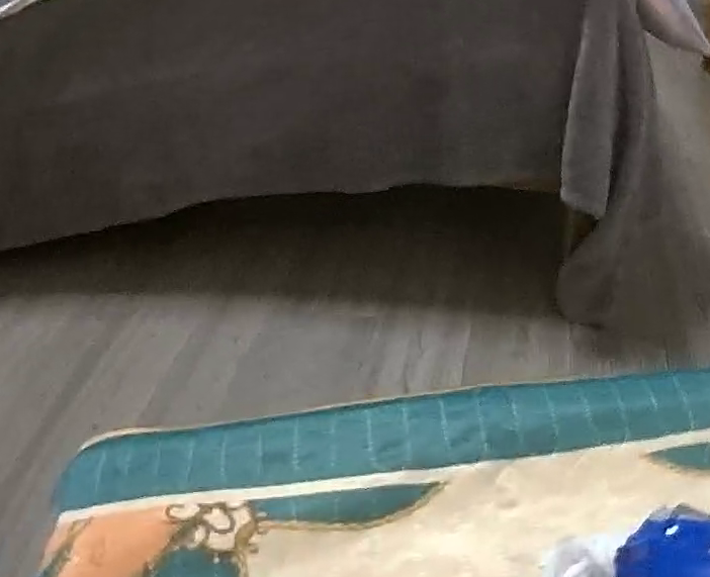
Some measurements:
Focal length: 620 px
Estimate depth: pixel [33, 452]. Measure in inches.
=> 26.4 inches.
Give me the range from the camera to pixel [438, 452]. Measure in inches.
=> 11.6 inches.
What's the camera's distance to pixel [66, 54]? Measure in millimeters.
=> 780 millimeters.
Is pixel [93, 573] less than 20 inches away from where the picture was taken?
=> Yes.
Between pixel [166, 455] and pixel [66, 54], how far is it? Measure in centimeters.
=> 70.7 centimeters.
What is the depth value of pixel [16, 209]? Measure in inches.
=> 37.2 inches.
